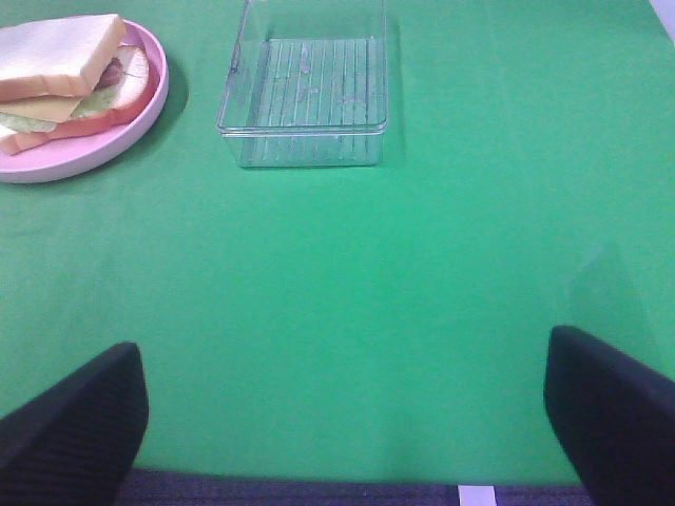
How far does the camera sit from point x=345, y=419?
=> From the lens, point x=345, y=419 is about 321 millimetres away.
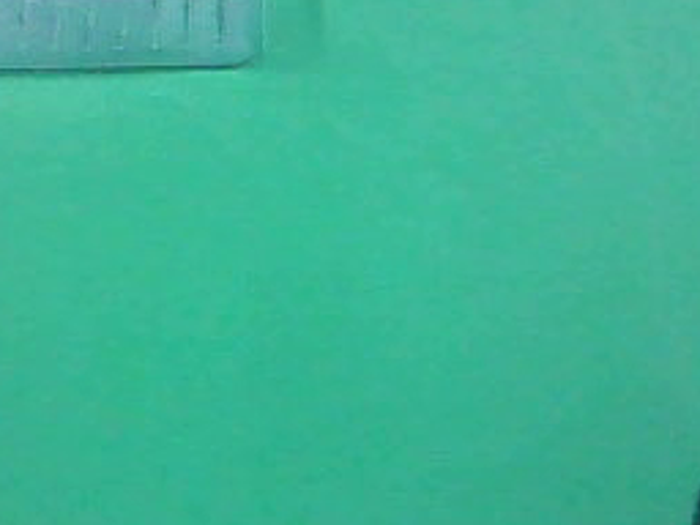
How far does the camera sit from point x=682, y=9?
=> From the lens, point x=682, y=9 is about 457 millimetres away.
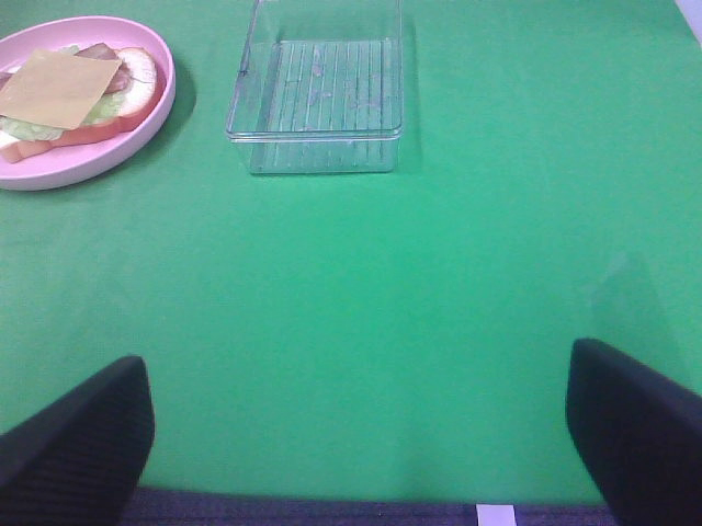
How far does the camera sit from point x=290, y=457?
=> From the lens, point x=290, y=457 is about 317 millimetres away.
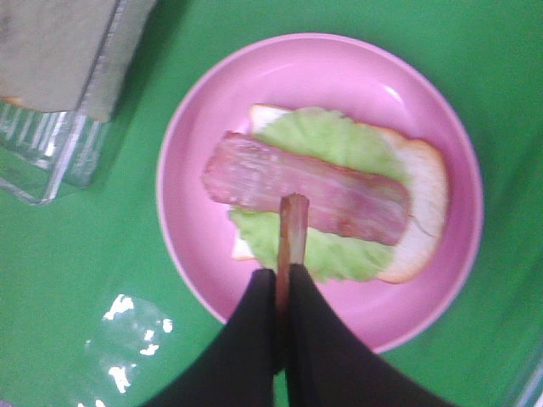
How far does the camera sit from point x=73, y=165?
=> From the lens, point x=73, y=165 is about 328 millimetres away.
